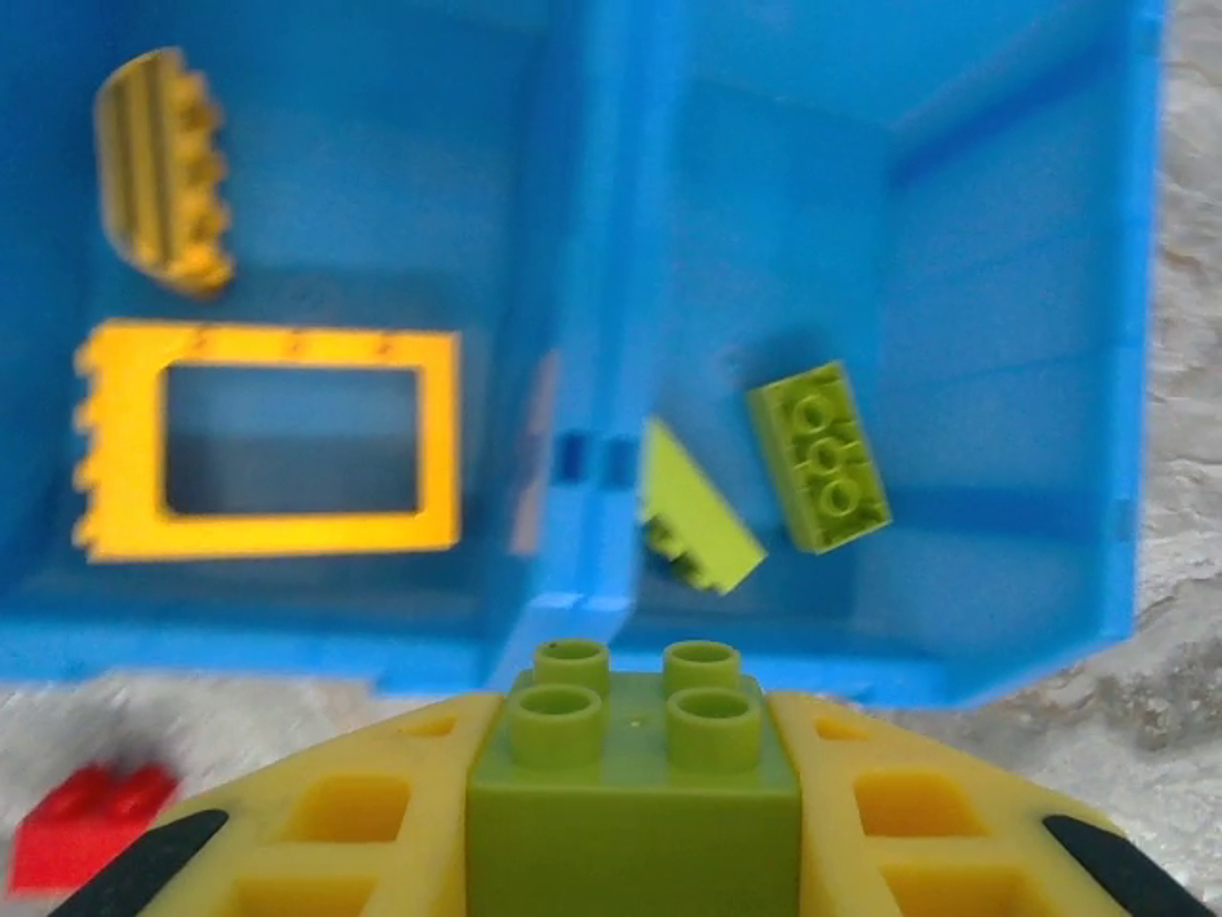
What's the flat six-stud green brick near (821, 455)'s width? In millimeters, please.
Around 37 millimeters
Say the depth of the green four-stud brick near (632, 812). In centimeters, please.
Around 6.7 centimeters
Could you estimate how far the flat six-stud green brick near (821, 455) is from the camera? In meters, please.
Around 0.279 meters
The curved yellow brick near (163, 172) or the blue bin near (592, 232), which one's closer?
The blue bin
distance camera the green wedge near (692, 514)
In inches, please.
Around 9.8 inches
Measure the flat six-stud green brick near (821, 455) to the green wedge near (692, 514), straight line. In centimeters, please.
Around 6.2 centimeters
